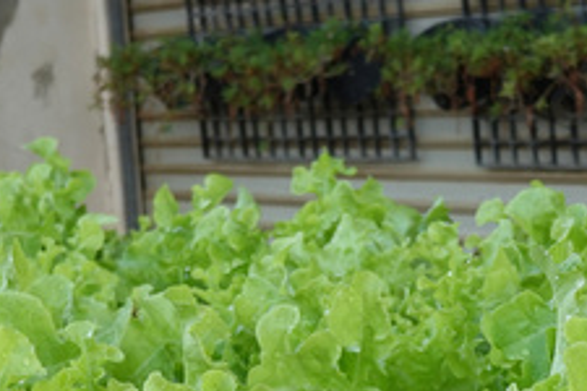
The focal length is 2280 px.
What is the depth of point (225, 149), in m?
3.650
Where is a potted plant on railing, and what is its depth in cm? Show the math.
Location: (157, 74)
Opposite edges: (97, 79), (210, 71)
Apparent span = sqrt((210 - 97)^2 + (79 - 71)^2) = 113 px
Actual span: about 17.5 cm
Depth = focal length * actual span / apparent span = 2280 * 17.5 / 113 = 353.1 cm
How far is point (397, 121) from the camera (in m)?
3.372
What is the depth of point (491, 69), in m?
3.007
